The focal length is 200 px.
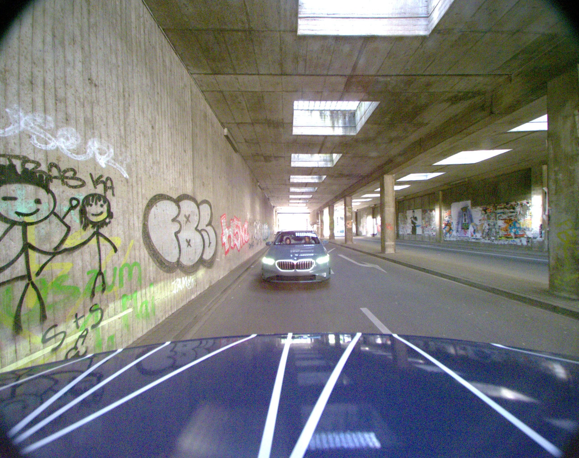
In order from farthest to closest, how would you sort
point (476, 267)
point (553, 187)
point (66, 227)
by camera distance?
point (476, 267), point (553, 187), point (66, 227)

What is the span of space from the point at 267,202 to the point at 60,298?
19.9 m

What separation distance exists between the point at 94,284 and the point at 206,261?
3049 mm

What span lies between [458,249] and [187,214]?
17.1m

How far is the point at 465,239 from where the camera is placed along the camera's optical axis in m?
15.4

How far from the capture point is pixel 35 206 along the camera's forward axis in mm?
1718

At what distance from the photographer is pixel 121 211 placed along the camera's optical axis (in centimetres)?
260

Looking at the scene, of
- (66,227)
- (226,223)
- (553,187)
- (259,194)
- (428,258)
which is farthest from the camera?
(259,194)

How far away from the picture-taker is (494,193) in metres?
13.2

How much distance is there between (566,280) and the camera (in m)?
3.65

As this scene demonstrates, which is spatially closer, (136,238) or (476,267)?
(136,238)

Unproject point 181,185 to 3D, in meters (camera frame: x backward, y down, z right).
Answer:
(-4.09, -0.92, -2.20)

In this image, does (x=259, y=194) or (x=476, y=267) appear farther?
(x=259, y=194)

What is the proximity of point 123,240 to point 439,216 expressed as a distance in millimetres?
21373

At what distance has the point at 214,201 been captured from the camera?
5840 millimetres

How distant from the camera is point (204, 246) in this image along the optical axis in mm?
5086

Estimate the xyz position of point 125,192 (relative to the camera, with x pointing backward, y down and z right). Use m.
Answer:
(-2.68, -0.50, -2.18)

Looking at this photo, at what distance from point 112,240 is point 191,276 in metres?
2.11

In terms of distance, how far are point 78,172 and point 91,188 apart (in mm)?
194

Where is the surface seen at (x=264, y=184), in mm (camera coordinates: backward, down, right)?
(-15131, -3443, -1965)

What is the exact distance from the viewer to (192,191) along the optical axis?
4451 mm

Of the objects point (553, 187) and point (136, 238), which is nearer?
point (136, 238)

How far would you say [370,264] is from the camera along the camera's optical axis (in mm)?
8936
